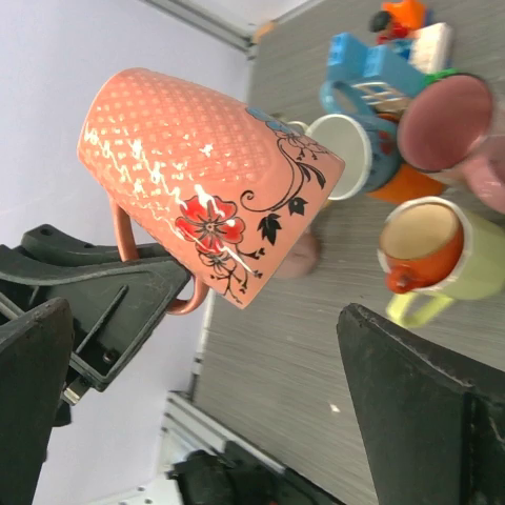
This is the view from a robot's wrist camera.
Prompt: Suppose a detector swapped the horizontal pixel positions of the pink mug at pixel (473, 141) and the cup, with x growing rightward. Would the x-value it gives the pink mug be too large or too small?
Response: too small

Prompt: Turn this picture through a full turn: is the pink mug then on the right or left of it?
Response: right

